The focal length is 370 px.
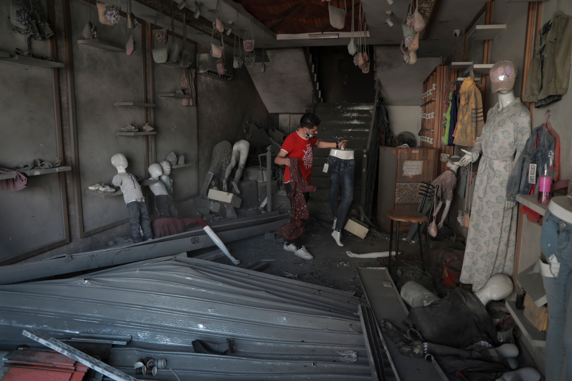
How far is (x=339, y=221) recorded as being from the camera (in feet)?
16.0

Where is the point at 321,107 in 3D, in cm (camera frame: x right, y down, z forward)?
(82, -192, 843)

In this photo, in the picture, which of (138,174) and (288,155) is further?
(138,174)

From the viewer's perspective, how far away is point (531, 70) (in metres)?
2.49

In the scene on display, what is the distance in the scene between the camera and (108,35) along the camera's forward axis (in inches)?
177

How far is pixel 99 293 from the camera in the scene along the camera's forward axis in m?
2.80

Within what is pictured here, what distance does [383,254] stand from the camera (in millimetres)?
4535

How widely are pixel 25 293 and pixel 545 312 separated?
346 centimetres

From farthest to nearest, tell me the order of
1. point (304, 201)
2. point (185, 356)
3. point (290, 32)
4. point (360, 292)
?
point (290, 32) → point (304, 201) → point (360, 292) → point (185, 356)

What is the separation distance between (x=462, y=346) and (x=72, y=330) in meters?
2.77

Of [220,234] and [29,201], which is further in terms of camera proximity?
[220,234]

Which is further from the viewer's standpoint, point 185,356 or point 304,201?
point 304,201

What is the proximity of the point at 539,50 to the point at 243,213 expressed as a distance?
486 cm

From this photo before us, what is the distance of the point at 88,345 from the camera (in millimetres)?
2439

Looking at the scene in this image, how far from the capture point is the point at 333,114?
8141 millimetres

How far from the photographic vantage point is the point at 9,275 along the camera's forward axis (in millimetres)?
3145

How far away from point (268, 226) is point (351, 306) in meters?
2.46

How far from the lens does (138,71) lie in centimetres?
506

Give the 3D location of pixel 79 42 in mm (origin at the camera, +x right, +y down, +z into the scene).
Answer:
(-2234, -1601, 3963)

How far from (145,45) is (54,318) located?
13.0 ft

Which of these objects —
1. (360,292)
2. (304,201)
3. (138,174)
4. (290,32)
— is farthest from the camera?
(290,32)

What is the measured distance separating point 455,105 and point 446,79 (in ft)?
4.41

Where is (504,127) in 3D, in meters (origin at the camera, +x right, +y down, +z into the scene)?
(1.64, -0.47, 2.74)
